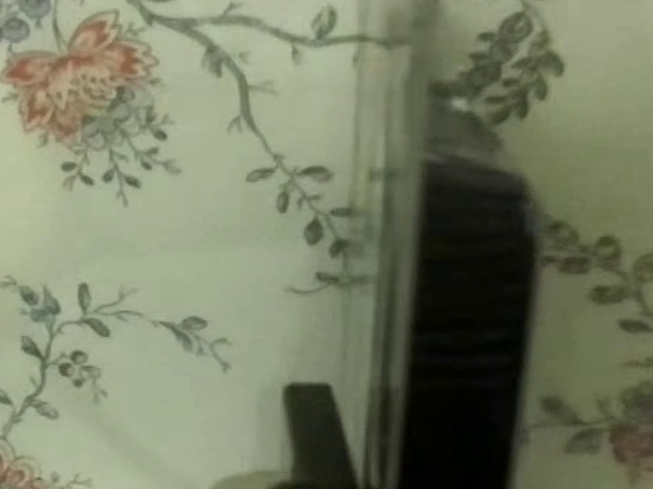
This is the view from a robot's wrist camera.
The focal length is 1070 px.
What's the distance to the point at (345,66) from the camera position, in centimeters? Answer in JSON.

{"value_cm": 22.9}

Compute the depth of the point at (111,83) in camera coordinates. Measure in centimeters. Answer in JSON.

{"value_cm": 24.6}

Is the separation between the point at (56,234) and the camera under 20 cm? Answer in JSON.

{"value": false}

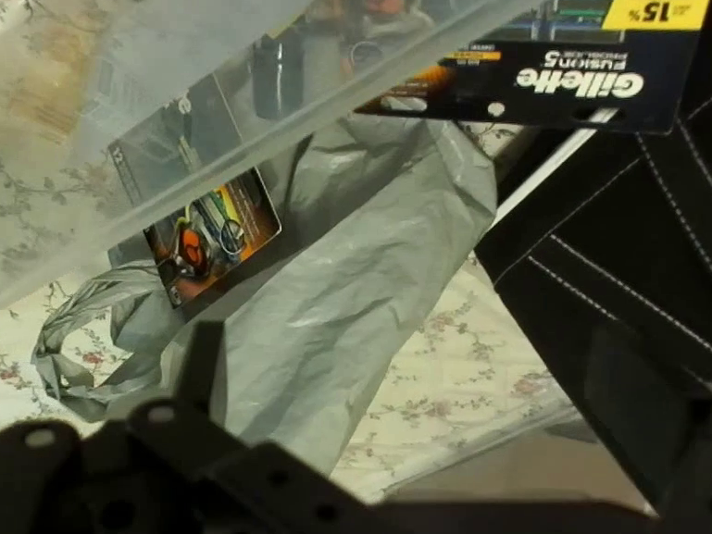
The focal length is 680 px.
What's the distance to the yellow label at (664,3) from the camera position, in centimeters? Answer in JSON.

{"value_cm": 36.8}

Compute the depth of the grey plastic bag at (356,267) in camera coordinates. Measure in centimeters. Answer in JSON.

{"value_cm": 41.4}

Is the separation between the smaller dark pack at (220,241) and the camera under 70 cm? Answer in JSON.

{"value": true}

